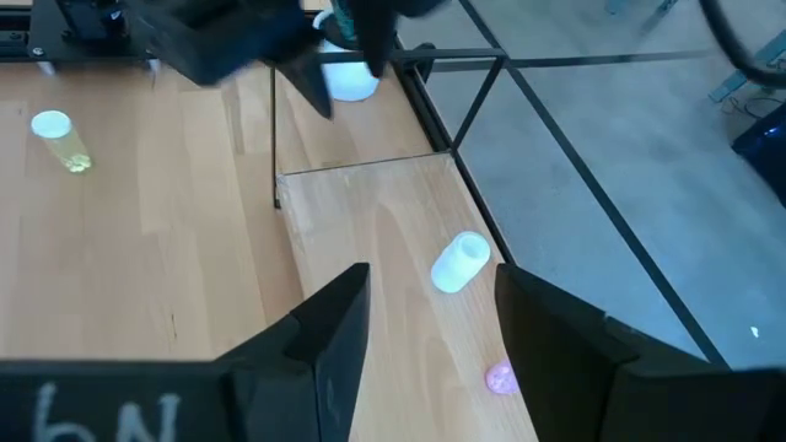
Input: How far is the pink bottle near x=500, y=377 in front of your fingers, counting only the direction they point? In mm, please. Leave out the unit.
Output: 157
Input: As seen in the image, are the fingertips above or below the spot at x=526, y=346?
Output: above
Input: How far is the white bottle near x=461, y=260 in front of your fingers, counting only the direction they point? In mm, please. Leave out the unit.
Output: 198
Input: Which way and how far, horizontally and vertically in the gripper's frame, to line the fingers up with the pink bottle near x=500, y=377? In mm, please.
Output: right 77 / down 176
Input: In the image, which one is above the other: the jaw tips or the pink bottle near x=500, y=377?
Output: the jaw tips
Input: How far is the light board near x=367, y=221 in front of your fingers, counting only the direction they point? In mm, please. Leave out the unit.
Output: 262
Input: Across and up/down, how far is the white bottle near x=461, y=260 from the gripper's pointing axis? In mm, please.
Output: right 47 / down 91
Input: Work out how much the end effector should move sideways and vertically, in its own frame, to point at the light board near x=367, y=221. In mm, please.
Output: left 34 / down 81
